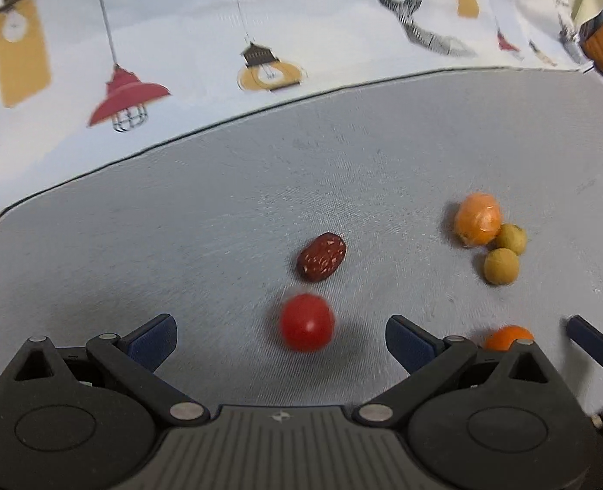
The point at 89,199 is at a depth of 200 mm.
The point at 84,449 is at a depth of 40 mm.
The point at 322,333 is at a depth of 153 mm.
The point at 117,203 is at a depth of 201 mm.
The point at 215,308 is at a depth of 173 mm.
The point at 485,111 is at a depth of 293 mm.
The point at 274,302 appears at a camera distance of 178 mm.
